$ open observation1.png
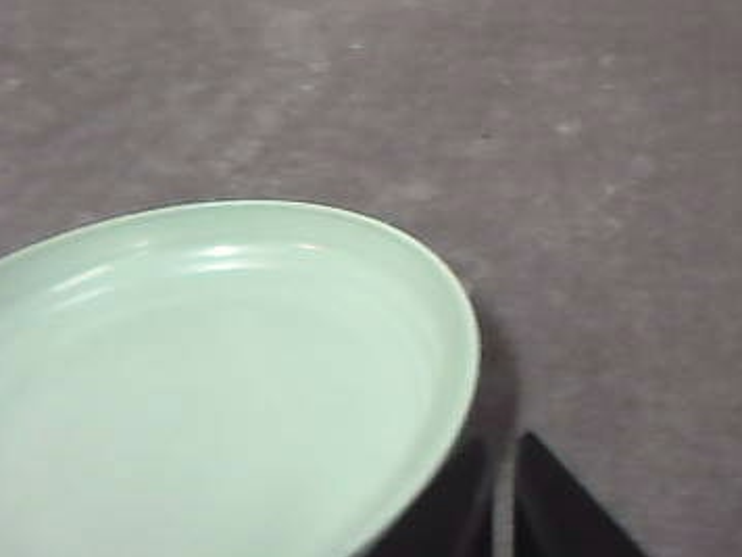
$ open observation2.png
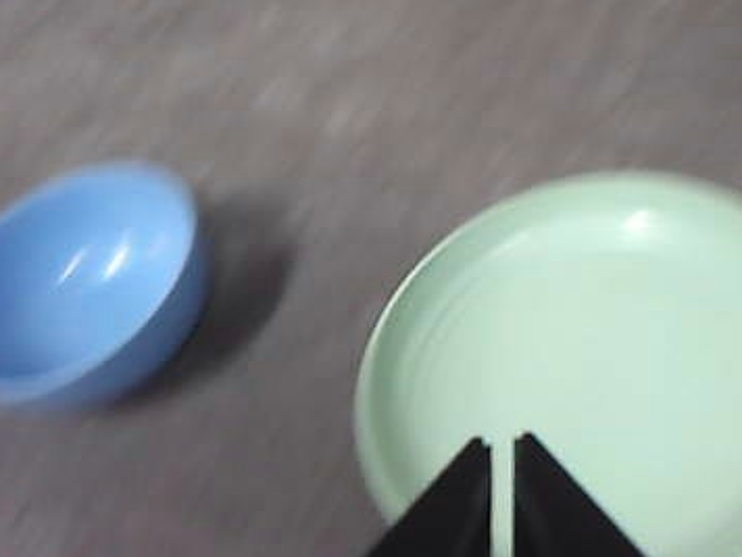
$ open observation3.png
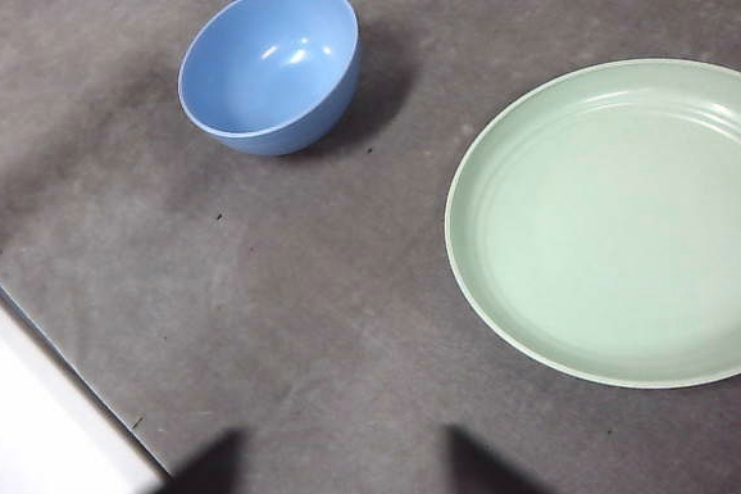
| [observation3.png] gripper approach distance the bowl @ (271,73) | 39.5 cm |
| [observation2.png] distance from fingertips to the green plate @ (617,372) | 28.1 cm |
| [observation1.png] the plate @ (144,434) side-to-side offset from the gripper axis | Left by 11.1 cm |
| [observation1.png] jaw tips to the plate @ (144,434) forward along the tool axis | 15.0 cm |
